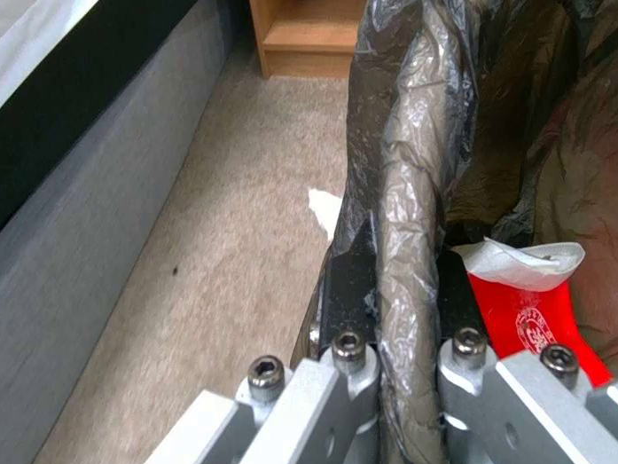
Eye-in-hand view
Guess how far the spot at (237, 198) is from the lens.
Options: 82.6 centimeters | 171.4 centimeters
82.6 centimeters
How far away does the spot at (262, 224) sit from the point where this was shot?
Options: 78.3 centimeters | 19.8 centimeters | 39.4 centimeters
78.3 centimeters
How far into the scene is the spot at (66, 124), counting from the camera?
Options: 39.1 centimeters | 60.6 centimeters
60.6 centimeters
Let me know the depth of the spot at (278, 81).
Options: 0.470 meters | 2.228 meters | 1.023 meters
1.023 meters
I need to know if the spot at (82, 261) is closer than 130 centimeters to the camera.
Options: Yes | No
Yes
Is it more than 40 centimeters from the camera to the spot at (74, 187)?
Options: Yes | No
Yes
